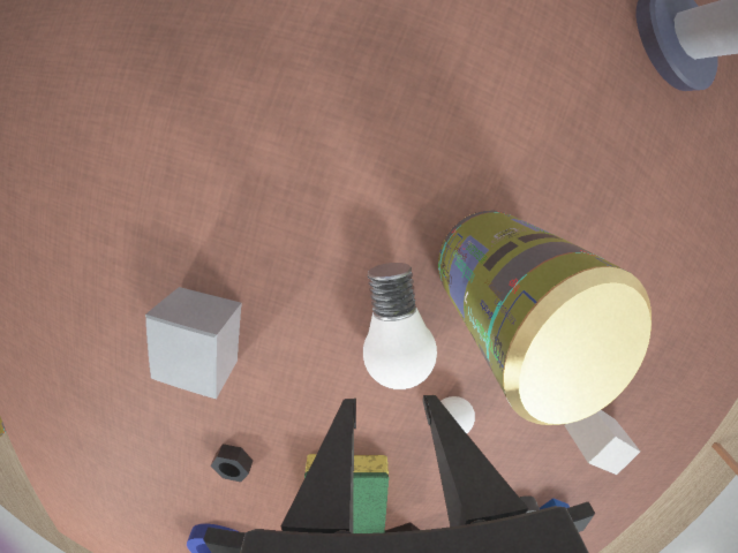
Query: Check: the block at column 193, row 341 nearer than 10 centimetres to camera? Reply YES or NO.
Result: NO
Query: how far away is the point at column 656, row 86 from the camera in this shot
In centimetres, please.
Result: roughly 17.4 centimetres
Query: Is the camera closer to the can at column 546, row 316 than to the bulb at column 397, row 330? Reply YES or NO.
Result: YES
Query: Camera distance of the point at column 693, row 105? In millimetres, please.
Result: roughly 175 millimetres
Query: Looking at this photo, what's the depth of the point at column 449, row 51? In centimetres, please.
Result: roughly 17.4 centimetres
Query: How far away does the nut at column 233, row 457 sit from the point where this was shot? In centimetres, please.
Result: roughly 25.7 centimetres
